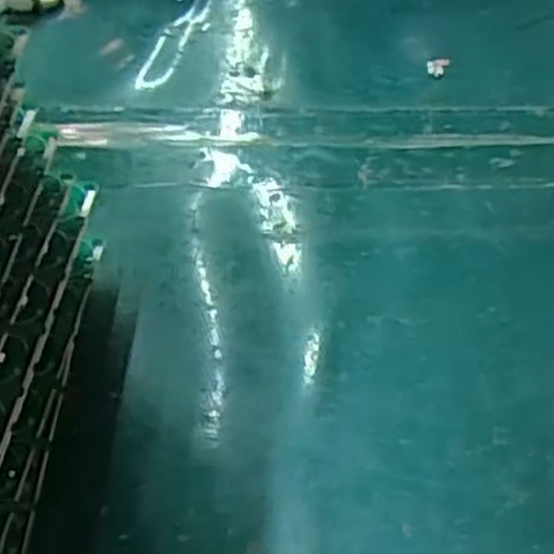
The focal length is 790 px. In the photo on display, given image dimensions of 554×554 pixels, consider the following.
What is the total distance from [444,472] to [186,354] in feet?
0.342

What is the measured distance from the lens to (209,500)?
0.865 feet

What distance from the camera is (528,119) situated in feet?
1.168

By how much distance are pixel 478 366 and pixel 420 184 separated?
9.0cm

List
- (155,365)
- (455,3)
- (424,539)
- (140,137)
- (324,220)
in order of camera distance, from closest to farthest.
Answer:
(424,539), (155,365), (324,220), (140,137), (455,3)

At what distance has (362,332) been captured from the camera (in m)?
0.297

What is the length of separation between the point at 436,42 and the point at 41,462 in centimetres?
26.3

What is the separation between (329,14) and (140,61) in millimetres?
99

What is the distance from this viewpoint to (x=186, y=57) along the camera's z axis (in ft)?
1.299

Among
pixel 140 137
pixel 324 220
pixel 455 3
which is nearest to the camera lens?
pixel 324 220

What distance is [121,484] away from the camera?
0.270 meters

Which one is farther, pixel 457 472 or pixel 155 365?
pixel 155 365

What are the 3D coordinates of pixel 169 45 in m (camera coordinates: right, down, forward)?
(-0.052, -0.114, 0.402)

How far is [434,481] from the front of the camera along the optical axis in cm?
26.0

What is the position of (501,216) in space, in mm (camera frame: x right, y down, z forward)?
(94, -25, 323)

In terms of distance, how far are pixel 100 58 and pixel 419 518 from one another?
271 mm

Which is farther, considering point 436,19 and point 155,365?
point 436,19

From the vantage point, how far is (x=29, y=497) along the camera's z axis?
0.268 metres

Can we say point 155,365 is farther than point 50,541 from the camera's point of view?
Yes

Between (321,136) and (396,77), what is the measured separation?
0.052 metres

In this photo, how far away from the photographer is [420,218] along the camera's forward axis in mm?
325

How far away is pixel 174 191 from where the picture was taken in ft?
1.125

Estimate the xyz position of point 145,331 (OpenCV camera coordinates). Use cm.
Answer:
(-4.9, 2.1, 30.7)
